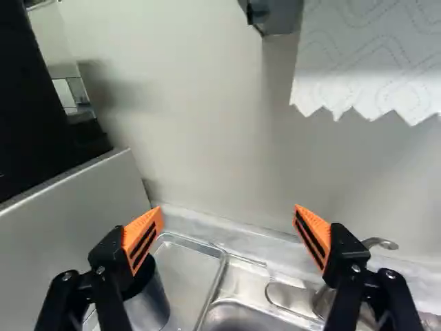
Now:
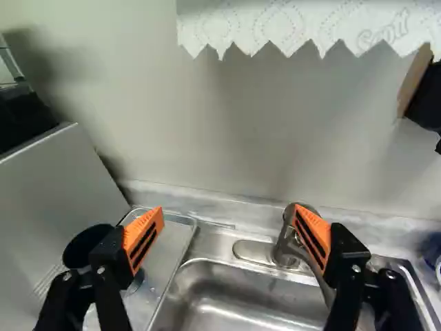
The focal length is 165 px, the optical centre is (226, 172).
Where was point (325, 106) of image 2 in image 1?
[382, 151]
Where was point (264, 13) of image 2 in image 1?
[389, 84]
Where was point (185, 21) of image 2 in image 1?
[301, 83]
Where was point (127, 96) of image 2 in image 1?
[179, 127]
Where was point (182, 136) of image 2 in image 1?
[224, 168]
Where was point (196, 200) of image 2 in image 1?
[228, 231]
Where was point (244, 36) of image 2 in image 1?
[365, 103]
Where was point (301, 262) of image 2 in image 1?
hidden
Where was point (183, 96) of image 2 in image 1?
[233, 132]
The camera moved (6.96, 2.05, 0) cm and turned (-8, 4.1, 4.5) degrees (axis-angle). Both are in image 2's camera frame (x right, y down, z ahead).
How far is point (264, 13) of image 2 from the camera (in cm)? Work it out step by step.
Match in image 1: (389, 84)
Lens distortion: too large to triangulate
Depth ≈ 10.1 cm
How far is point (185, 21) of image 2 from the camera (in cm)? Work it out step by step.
Match in image 1: (301, 83)
Lens distortion: small
Corrected for the turn = (301, 83) rotated by (8, -4.1, -4.5) degrees = (285, 48)
Parallax in x = 285 - 185 = 100 px
Pixels from centre = 285 - 226 = 59 px
Depth = (focal length × move right - pixels from centre × move ahead) / parallax = (165 × 6.96 - 59 × 0) / 100 = (1148.4 - 0) / 100 = 1148.4 / 100 = 11.5 cm
